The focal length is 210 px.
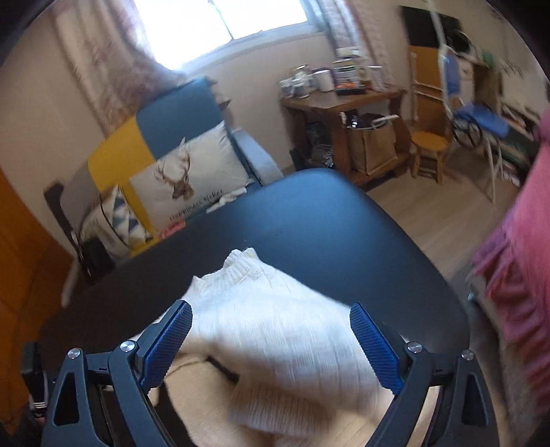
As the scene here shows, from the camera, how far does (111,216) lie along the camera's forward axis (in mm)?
818

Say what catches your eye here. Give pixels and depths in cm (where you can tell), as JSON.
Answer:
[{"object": "sweater", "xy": [282, 331]}, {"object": "round wooden stool", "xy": [428, 143], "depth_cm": 90.6}, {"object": "table", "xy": [310, 220], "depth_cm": 39.1}]

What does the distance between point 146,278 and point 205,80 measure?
3.099 ft

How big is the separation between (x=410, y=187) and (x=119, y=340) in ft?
4.58

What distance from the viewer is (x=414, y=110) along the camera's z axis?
54.15 inches

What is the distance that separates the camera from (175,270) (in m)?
0.43

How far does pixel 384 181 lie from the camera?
1131 millimetres

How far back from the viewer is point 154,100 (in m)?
0.82

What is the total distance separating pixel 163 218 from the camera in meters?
0.89

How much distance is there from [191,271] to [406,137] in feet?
3.97

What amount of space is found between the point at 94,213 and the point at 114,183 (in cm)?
19.1

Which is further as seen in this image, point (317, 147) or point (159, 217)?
point (317, 147)

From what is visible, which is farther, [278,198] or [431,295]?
[278,198]

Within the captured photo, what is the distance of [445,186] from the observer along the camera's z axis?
0.94m

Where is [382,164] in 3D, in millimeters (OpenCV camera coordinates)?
(575, -322, 1017)

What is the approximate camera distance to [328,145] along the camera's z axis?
3.753ft

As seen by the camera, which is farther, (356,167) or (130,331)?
(356,167)

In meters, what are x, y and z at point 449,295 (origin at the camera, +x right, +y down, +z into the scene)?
(0.235, 0.090, 0.205)
